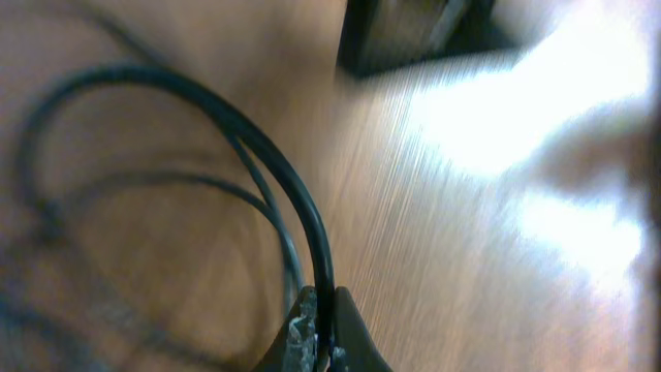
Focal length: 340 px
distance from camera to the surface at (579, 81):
26 cm.
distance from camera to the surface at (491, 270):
22 cm.
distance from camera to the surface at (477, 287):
21 cm.
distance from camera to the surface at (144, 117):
20 cm.
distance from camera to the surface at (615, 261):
23 cm.
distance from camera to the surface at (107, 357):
17 cm.
